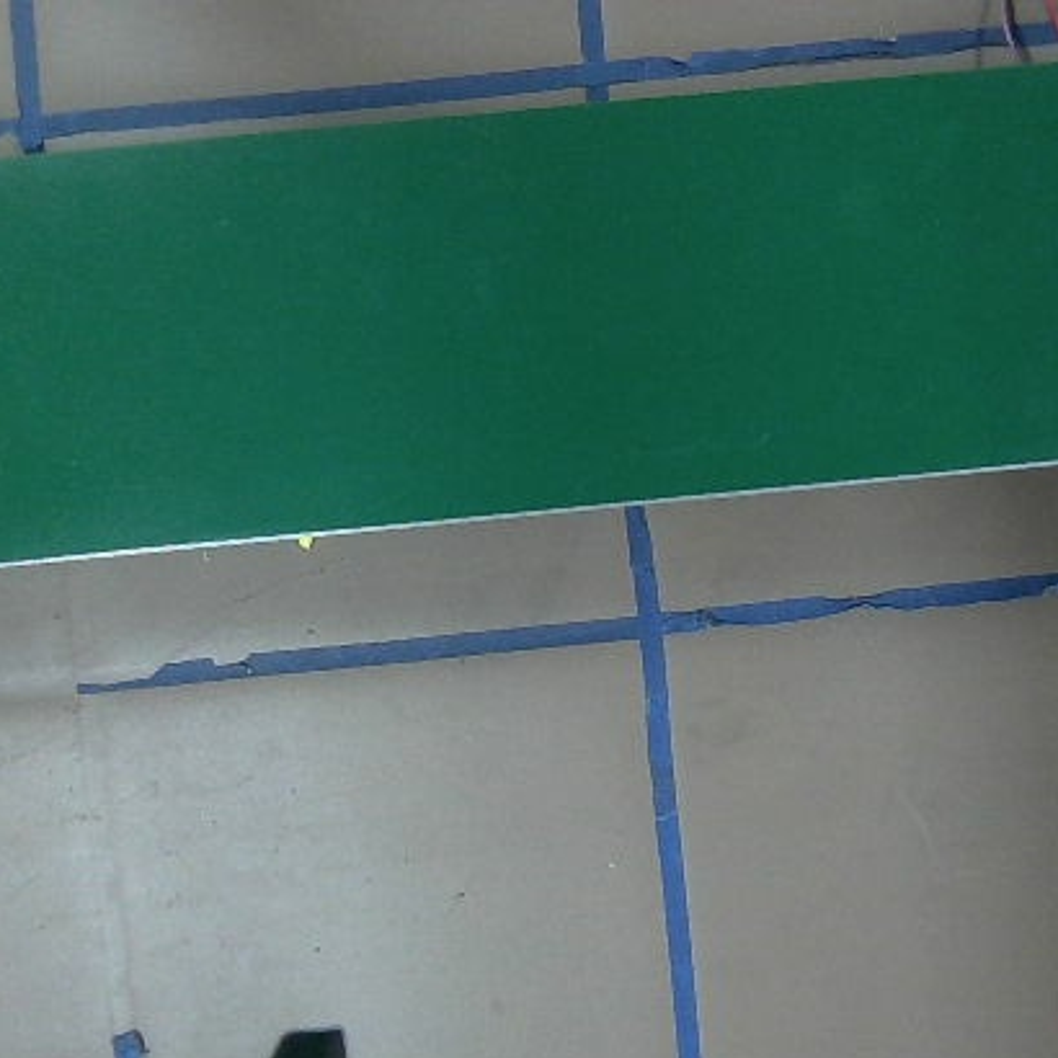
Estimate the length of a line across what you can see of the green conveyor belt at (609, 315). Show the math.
Actual span ≈ 14.7 cm
Edge pixels: (590, 109), (627, 499)
Apparent span = √((627 - 590)² + (499 - 109)²) = 392 px
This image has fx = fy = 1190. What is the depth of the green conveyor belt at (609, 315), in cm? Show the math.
Distance from the camera = focal length · actual span / apparent span = 1190 · 14.7 / 392 = 44.6 cm
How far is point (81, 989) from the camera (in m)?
0.53
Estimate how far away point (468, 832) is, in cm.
52.9
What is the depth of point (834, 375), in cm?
45.0
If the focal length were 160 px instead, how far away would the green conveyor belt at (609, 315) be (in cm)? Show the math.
Distance from the camera = focal length · actual span / apparent span = 160 · 14.7 / 392 = 6.0 cm
